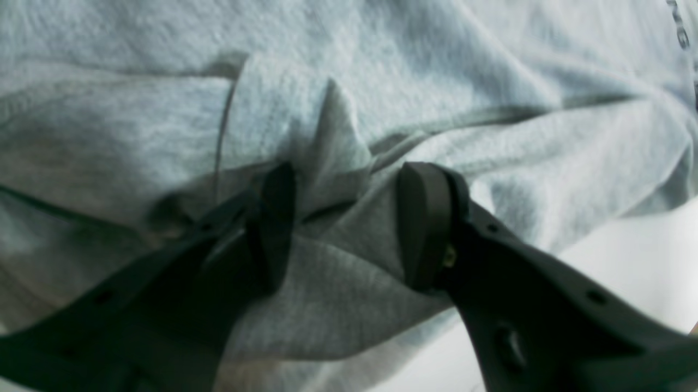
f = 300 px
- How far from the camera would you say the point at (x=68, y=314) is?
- Maybe 2.0 in.
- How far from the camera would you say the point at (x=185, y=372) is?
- Maybe 2.7 in.
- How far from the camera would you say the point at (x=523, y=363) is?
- Maybe 2.6 in.
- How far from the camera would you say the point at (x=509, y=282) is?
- Maybe 2.7 in.
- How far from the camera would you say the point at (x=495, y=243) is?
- Maybe 2.9 in.
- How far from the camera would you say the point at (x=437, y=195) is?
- Maybe 3.3 in.
